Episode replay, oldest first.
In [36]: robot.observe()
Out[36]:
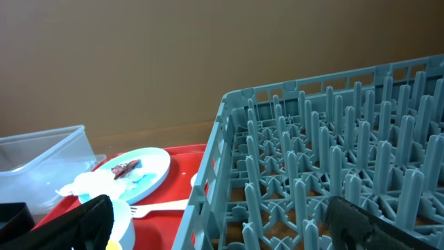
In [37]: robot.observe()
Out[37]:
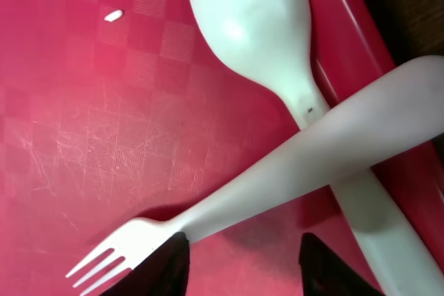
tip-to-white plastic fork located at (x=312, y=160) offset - 2.2 centimeters right, 3.2 centimeters up, 0.4 centimeters forward
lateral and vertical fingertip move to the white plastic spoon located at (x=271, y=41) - 0.9 centimeters right, 6.6 centimeters up
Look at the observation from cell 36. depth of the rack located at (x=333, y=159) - 27.2 centimeters
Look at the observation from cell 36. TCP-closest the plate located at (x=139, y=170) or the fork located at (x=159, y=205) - the fork
